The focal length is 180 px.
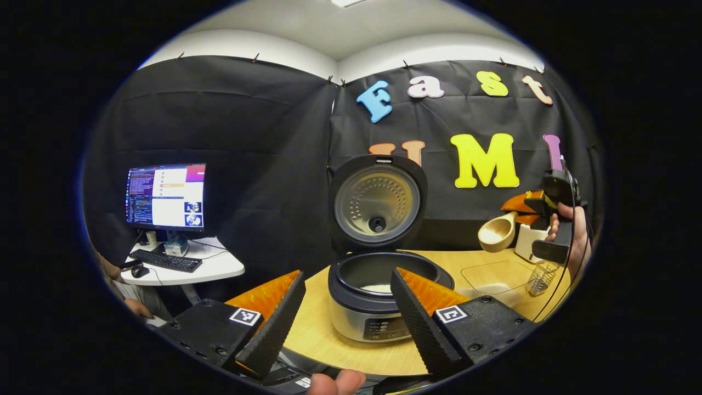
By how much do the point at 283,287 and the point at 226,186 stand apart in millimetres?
846

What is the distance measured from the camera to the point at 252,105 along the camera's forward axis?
0.708 meters

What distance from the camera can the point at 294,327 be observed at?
231mm

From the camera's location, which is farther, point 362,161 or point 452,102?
point 452,102

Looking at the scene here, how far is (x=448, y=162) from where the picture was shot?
2.274 ft

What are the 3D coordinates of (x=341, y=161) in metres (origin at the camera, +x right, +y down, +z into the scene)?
(-0.044, -0.260, 0.999)

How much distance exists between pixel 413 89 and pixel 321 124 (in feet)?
2.095

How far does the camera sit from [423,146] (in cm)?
76.7

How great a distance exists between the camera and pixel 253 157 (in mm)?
790

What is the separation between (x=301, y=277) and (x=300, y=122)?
1042mm

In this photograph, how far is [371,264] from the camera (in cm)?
33.4

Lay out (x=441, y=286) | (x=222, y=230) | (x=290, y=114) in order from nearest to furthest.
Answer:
(x=441, y=286) < (x=222, y=230) < (x=290, y=114)

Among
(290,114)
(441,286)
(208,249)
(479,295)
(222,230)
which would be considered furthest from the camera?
(290,114)

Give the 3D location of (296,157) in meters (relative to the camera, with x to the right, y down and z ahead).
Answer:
(-0.301, -0.279, 0.942)

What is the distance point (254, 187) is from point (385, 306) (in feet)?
2.876

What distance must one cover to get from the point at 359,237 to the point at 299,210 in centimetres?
66.7

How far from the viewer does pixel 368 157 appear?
0.304 m

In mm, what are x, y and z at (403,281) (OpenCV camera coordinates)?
(41, 70, 115)

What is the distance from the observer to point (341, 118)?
1036mm

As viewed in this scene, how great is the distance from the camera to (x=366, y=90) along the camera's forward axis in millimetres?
957

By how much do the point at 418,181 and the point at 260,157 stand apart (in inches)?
31.99

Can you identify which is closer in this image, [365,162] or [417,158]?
[365,162]

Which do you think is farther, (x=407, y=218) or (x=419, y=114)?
(x=419, y=114)
